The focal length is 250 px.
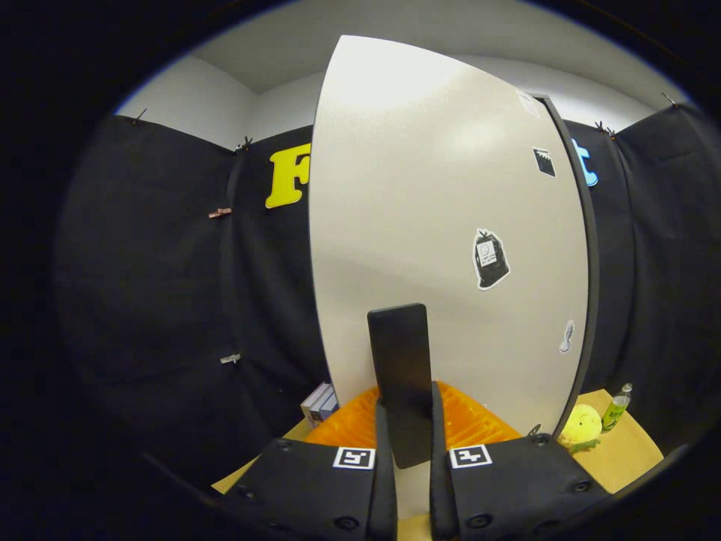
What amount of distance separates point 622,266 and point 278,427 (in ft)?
5.535

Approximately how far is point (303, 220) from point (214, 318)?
0.580 m

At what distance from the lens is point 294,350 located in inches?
35.08

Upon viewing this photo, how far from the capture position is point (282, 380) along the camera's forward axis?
894 millimetres

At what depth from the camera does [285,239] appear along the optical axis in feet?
3.010

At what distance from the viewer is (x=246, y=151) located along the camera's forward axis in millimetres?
987

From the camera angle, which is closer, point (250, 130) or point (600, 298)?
point (600, 298)

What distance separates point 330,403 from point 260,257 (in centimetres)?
67.3

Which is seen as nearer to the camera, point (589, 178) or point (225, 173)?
point (589, 178)

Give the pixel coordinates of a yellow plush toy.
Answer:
[580, 427]

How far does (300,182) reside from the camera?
0.906 m

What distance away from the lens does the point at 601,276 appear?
1.912 feet

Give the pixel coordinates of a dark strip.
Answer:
[592, 263]

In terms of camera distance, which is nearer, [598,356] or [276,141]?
[598,356]

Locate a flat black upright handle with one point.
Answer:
(400, 346)

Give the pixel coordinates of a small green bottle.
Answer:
[615, 409]

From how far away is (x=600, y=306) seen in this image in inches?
23.12

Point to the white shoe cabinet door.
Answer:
(414, 188)

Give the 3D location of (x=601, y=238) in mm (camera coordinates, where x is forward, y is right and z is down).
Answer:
(576, 868, -155)

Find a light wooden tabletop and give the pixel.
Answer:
[628,455]

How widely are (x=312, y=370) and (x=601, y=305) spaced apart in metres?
1.176

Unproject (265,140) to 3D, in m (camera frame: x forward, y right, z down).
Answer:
(0.963, -0.491, -0.698)

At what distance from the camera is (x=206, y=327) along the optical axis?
829mm
